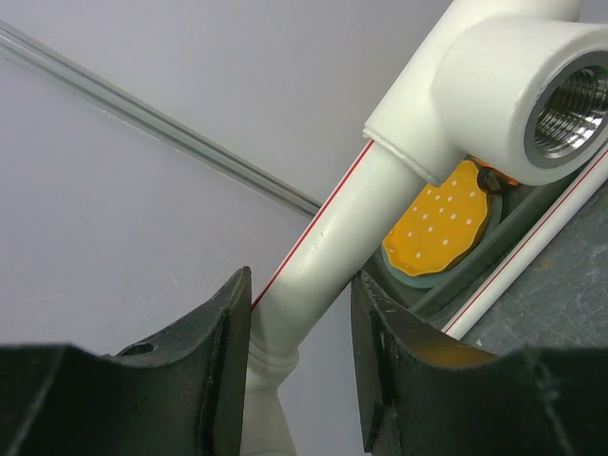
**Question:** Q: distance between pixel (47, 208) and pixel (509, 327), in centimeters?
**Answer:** ~57.5 cm

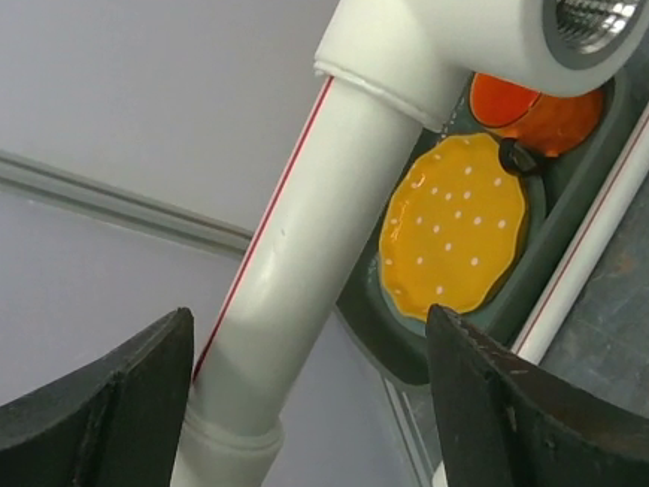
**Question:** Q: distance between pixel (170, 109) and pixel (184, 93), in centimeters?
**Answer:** ~2.3 cm

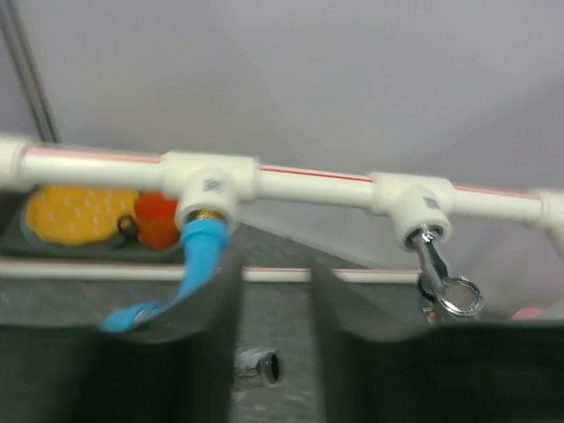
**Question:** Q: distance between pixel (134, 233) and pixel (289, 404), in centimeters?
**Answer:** ~39.5 cm

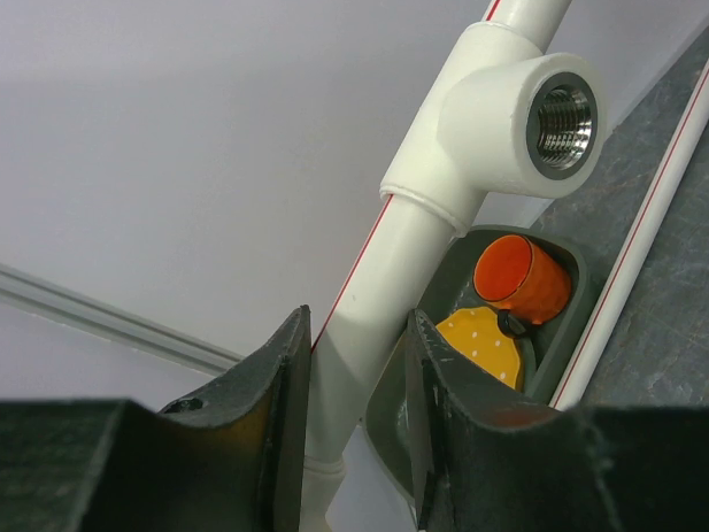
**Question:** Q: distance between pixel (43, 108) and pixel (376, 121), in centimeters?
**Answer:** ~36.8 cm

